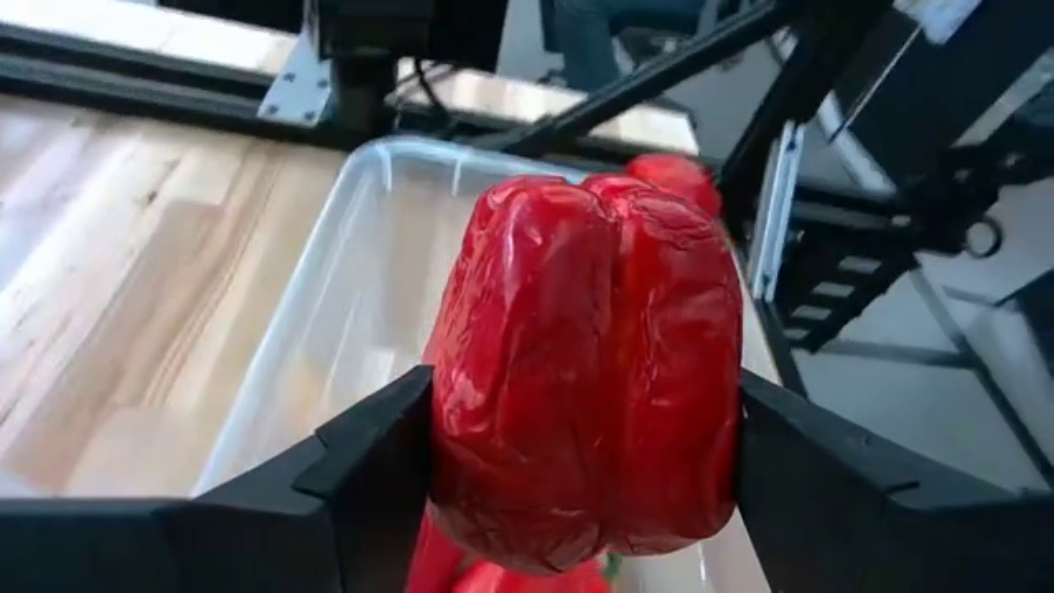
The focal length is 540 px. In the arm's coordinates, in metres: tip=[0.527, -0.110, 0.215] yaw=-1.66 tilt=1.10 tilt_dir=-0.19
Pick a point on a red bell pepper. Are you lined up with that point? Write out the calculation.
Red bell pepper: at (585, 371)
Spot straight below the gripper: (579, 394)
Gap right in the picture: about -0.005 m
Gap up in the picture: about -0.009 m (measured parallel to the ground, though from here the point appears above the landing spot)
Picture right, in the arm's axes = (cos(yaw), sin(yaw)) = (cos(-1.66), sin(-1.66)) = (-0.089, -0.996)
Picture up, in the arm's axes = (-sin(yaw), cos(yaw)) = (0.996, -0.089)
Move = gap right * picture right + gap up * picture up = -0.005 * (-0.089, -0.996) + (-0.009) * (0.996, -0.089) = (-0.009, 0.006) m
Target = tip + move = (0.527, -0.110) + (-0.009, 0.006) = (0.518, -0.104) m
Distance to move = sqrt((-0.009)^2 + 0.006^2) = 0.011 m
Lined up (within 0.02 m)? 0.011 < 0.02, so yes
